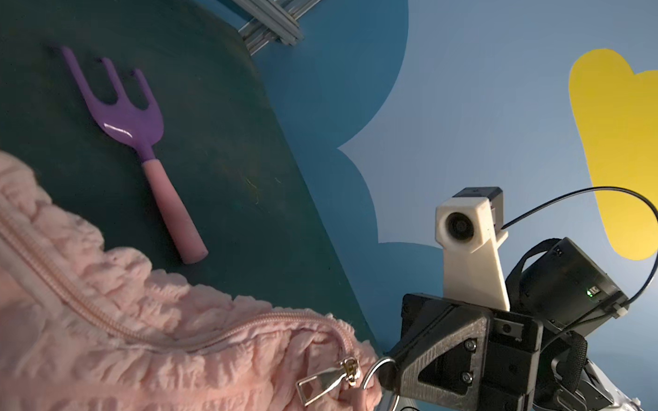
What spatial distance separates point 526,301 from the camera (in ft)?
0.795

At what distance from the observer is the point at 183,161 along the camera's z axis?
0.400 metres

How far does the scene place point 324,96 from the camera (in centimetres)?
69.0

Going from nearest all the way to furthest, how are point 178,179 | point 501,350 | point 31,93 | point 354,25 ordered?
point 501,350
point 31,93
point 178,179
point 354,25

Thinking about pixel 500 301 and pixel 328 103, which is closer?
pixel 500 301

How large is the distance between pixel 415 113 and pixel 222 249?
43.3cm

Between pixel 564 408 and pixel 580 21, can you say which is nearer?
pixel 564 408

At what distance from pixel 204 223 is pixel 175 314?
0.241 meters

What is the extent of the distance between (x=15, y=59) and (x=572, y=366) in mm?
513

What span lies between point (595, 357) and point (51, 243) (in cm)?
79.2

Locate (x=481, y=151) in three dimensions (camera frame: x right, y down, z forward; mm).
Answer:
(290, -92, 580)

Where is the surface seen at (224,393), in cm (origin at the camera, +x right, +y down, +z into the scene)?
(-4.7, 8.0, 13.8)

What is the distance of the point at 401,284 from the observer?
66.7 centimetres

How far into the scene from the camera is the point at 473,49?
575 millimetres

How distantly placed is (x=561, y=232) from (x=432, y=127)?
0.306 metres

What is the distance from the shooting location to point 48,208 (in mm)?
147

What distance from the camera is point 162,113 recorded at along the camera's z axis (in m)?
0.407

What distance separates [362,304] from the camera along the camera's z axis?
2.317 feet

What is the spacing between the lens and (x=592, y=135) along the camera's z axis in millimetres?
508

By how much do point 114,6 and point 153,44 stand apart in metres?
0.043

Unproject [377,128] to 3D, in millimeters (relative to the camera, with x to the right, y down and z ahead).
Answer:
(102, -140, 655)

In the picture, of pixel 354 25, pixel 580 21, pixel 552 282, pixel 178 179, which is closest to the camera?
pixel 552 282

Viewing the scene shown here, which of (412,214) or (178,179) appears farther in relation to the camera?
(412,214)
